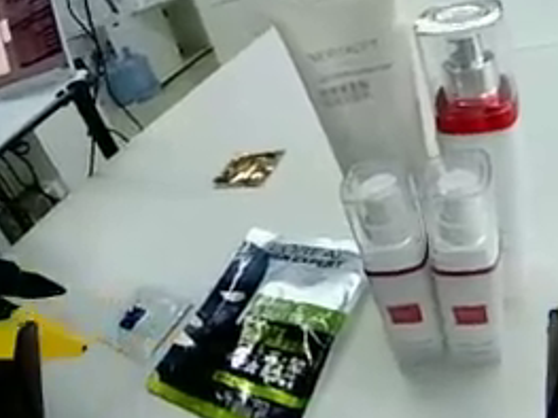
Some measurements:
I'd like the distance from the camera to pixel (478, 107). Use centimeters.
Pixel (478, 107) sits about 16.8 centimeters away.
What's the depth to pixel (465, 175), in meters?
It's about 0.155 meters away.
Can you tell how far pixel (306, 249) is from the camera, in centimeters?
The camera is 33.6 centimeters from pixel (306, 249).
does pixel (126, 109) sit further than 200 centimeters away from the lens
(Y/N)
Y
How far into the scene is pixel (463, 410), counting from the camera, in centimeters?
About 19.5 centimeters.
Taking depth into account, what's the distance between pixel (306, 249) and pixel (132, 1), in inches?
About 141.9 inches.
